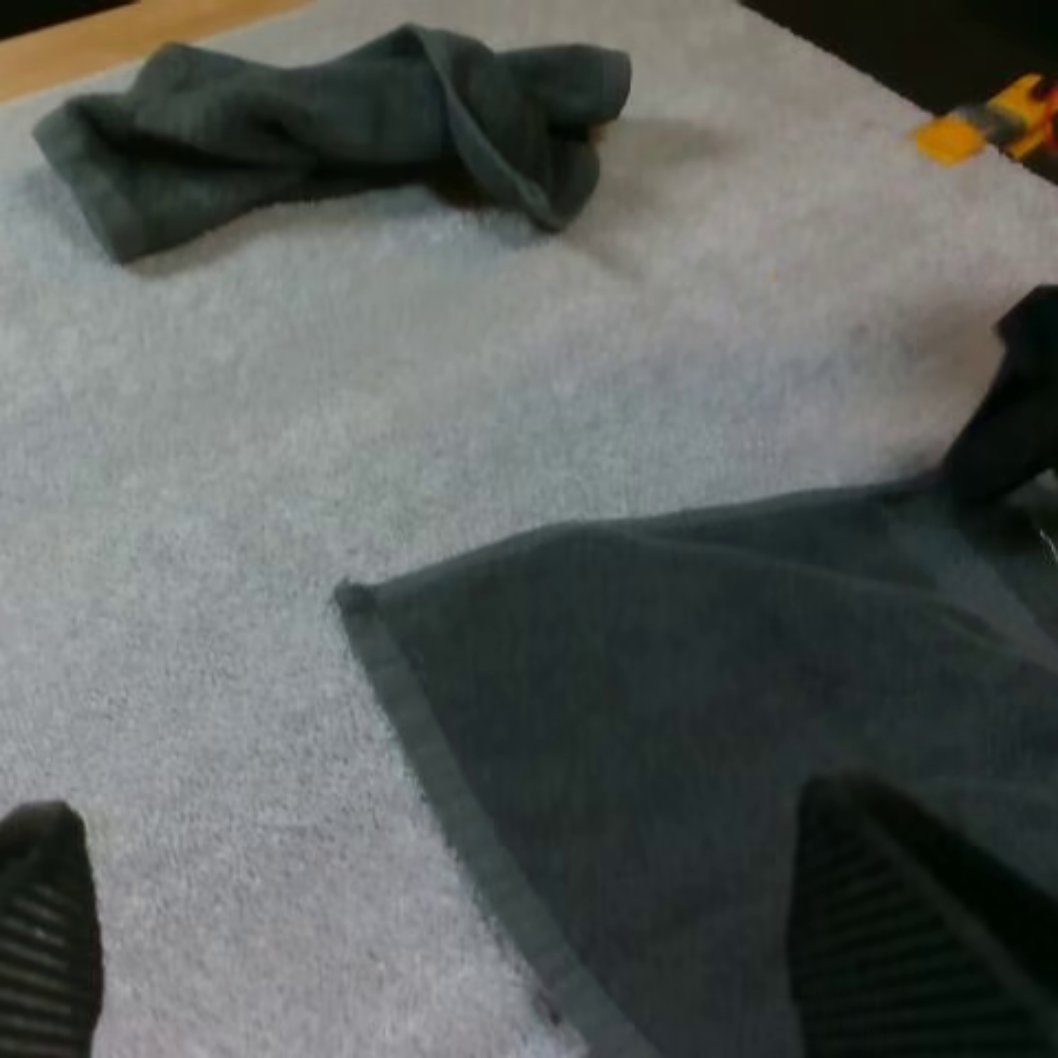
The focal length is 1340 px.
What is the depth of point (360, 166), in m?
0.606
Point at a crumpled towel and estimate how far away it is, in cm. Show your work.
Position in the image: (333, 122)
Endpoints: (46, 159), (616, 118)
Size in the image = √((616 − 46)² + (159 − 118)²) = 571 px
Actual size ≈ 26.4 cm
Distance from the camera = focal length × actual size / size in the image = 1340 × 26.4 / 571 = 62.0 cm
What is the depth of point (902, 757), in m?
0.425
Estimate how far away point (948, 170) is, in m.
0.663
